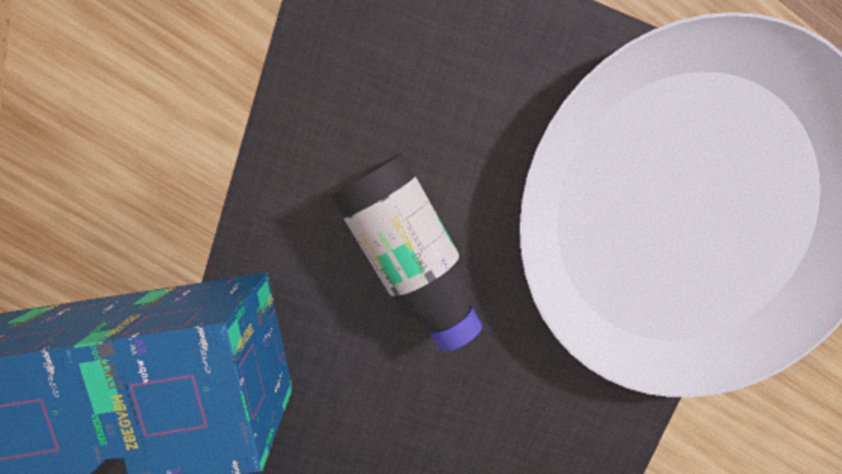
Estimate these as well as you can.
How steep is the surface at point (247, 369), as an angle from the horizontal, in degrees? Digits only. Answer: 90
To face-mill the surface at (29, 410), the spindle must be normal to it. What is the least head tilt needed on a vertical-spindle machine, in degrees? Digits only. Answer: 0
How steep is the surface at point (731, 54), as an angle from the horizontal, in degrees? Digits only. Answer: 39
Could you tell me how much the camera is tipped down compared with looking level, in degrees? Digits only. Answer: 78
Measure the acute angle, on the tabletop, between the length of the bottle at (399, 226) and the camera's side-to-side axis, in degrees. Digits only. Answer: 61
